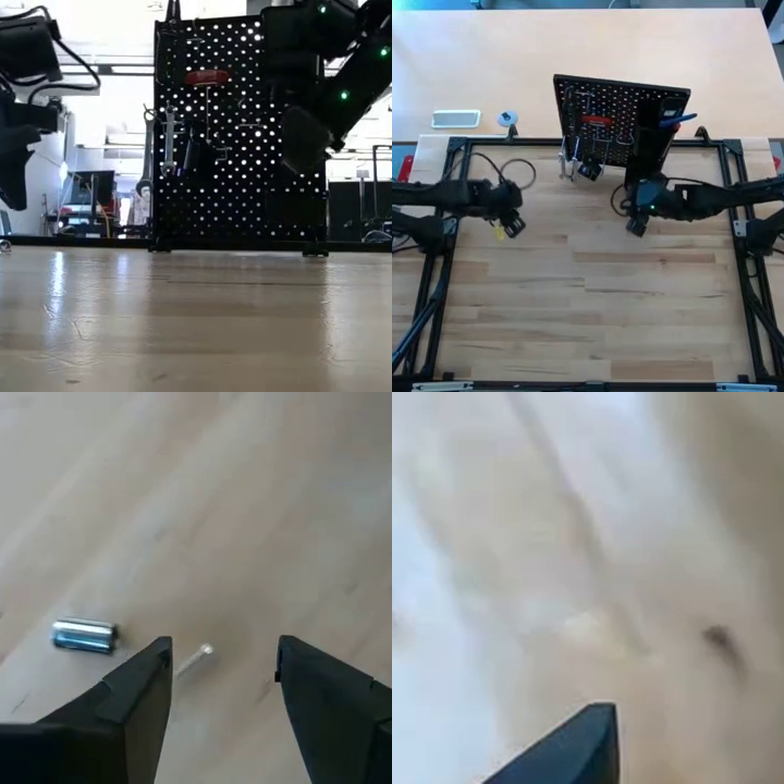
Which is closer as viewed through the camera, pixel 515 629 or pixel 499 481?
pixel 515 629

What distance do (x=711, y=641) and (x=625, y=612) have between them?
2.9 centimetres

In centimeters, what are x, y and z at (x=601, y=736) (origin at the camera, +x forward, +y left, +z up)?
(9.1, -0.2, -1.9)

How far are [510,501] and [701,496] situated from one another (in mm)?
64

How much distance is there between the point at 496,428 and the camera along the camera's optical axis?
249 millimetres

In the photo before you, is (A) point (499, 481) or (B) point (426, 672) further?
(A) point (499, 481)

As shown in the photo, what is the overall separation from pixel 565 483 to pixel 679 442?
44 millimetres

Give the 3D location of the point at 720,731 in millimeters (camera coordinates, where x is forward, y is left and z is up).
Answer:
(211, -40, -43)

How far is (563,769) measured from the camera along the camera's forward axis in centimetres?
8.1

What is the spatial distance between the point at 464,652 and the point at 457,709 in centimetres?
1.7

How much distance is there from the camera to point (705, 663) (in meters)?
0.22

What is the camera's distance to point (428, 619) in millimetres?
219

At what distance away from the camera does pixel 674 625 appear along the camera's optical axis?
0.22 metres

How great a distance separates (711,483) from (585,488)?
0.145ft

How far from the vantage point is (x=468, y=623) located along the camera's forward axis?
219 millimetres

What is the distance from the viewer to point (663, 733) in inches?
8.25

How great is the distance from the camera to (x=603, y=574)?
0.753ft

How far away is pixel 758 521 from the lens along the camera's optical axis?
0.24 metres

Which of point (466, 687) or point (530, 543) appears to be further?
point (530, 543)

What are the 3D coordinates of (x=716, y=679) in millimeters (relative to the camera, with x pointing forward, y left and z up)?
(218, -40, -28)

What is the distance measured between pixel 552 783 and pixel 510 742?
0.429 feet
